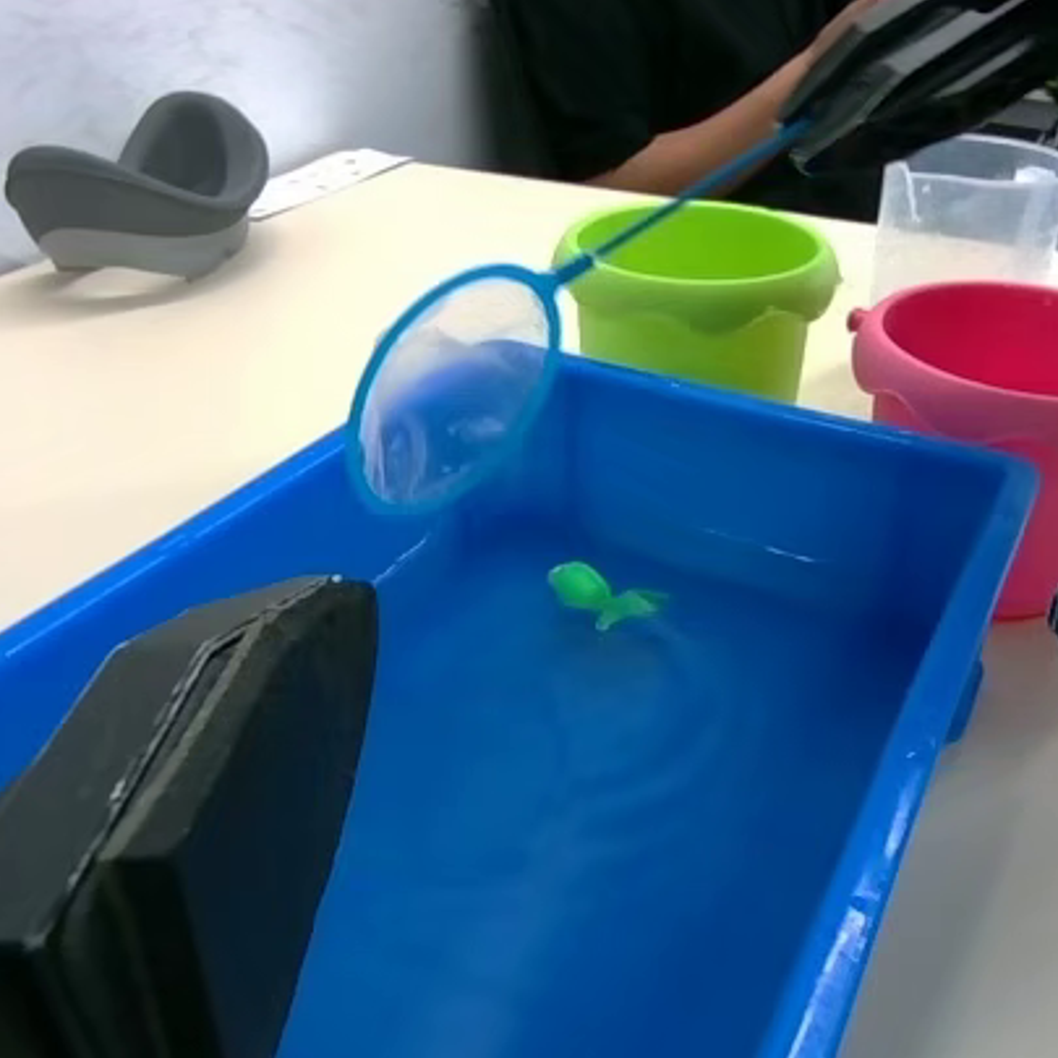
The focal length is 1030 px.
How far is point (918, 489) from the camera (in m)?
0.293
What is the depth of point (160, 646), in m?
0.070
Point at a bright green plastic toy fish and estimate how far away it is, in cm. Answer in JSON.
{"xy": [581, 589], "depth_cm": 32.7}
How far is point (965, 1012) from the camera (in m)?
0.211
